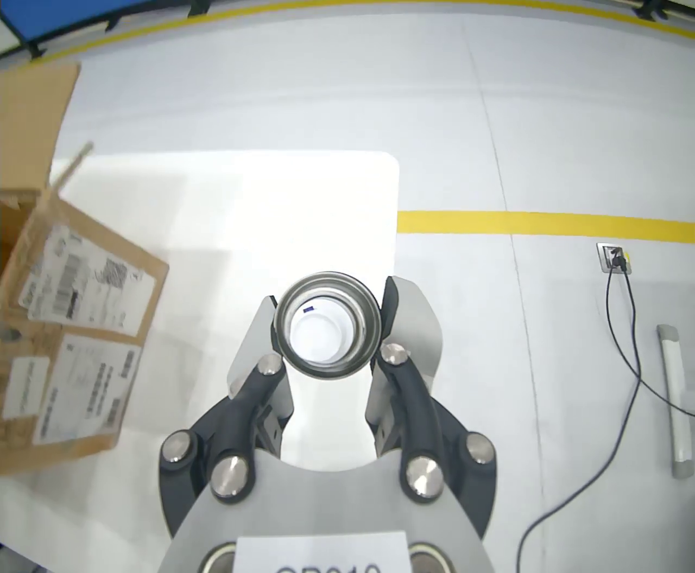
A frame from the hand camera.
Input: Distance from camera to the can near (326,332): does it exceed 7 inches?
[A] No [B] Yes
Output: [A]
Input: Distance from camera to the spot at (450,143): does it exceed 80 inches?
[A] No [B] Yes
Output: [A]
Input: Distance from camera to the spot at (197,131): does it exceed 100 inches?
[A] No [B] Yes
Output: [A]
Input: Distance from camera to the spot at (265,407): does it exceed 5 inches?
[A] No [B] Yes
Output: [A]
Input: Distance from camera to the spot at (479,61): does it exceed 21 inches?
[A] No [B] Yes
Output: [B]
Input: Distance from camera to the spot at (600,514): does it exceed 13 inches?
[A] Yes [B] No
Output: [A]
